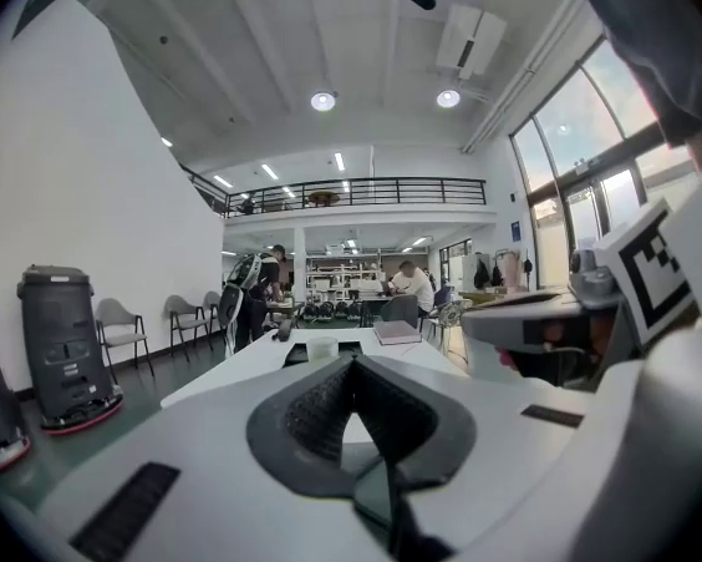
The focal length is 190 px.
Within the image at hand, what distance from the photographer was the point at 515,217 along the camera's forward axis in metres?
3.424

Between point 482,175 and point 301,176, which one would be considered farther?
point 301,176

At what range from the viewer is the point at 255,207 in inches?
200.38

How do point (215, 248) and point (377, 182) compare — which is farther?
point (377, 182)

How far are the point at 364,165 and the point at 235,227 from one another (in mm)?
5149

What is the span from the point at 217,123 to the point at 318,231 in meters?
4.754

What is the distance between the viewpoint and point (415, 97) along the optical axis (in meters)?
3.470

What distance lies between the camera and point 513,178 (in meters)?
3.244

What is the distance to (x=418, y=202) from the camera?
4.587 meters

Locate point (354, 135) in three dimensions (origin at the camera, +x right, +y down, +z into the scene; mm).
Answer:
(109, -4192, 4519)

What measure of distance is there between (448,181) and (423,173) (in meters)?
0.753

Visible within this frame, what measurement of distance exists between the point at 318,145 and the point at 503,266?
591.3 cm

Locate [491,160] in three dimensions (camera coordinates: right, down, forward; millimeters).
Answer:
(3856, -3211, 3837)

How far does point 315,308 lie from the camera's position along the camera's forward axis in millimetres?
4057

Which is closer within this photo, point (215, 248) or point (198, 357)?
point (198, 357)

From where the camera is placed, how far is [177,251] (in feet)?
6.600

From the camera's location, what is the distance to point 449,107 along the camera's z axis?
11.795 ft

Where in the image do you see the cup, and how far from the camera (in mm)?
(321, 345), 442 mm
